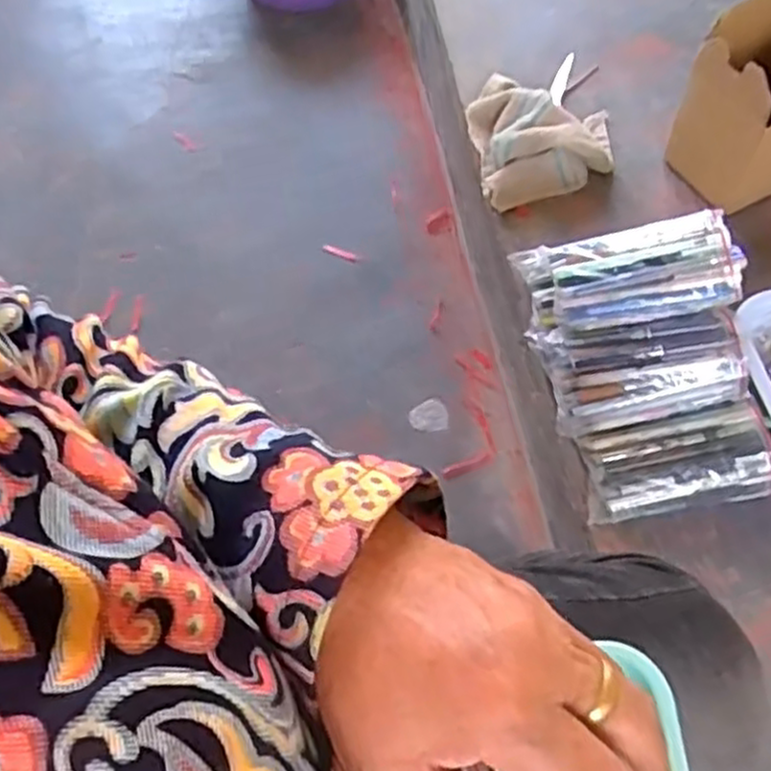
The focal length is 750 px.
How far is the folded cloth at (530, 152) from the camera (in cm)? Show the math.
Endpoints: (470, 139), (610, 140)
Physical size: about 15.6 cm
Size in pixels = sqrt((610 - 470)^2 + (140 - 139)^2) = 140 px
Distance from the camera = focal length * physical size / size in pixels = 750 * 15.6 / 140 = 83.6 cm
